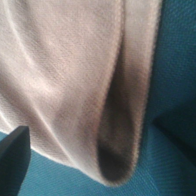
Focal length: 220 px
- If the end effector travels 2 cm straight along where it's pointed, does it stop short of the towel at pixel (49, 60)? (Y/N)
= Y
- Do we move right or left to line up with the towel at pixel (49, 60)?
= left
